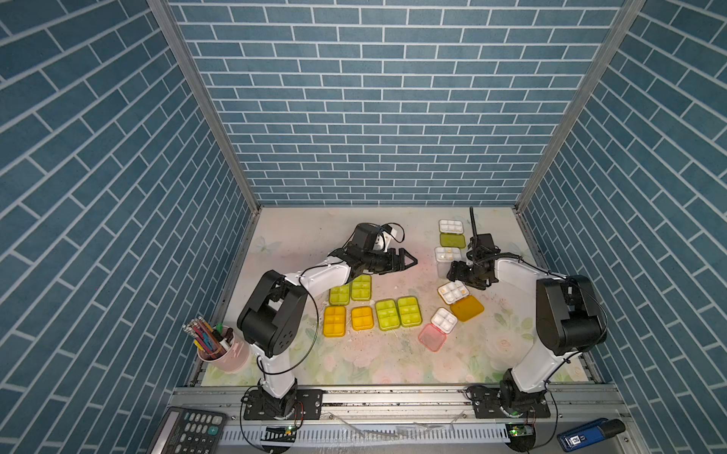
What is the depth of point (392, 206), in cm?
126.6
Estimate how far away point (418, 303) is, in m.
0.934
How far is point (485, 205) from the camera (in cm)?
128.0
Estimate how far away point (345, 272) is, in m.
0.661
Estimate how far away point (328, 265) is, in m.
0.623
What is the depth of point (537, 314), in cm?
53.1
